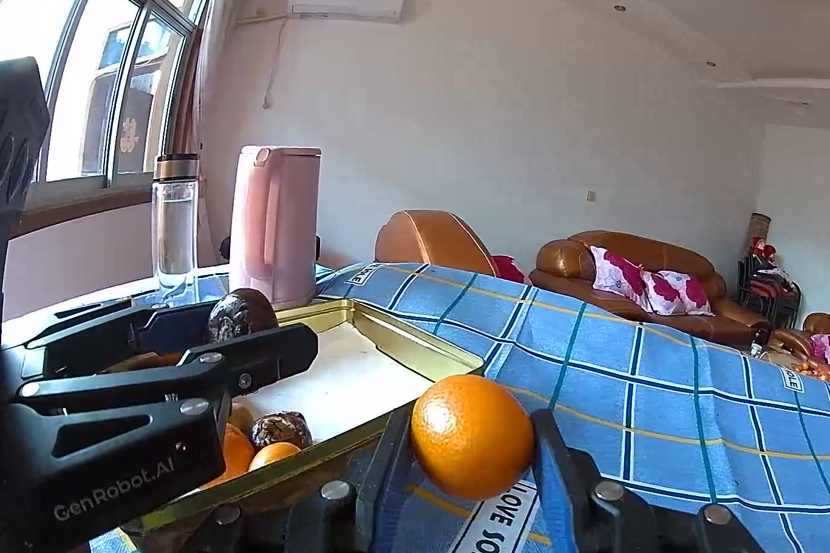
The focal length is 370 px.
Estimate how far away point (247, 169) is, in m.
0.400
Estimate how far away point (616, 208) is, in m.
2.867
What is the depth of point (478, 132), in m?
2.399
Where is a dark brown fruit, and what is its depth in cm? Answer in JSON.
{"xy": [243, 311], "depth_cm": 11.9}
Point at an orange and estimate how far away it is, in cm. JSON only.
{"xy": [472, 437], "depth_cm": 9.7}
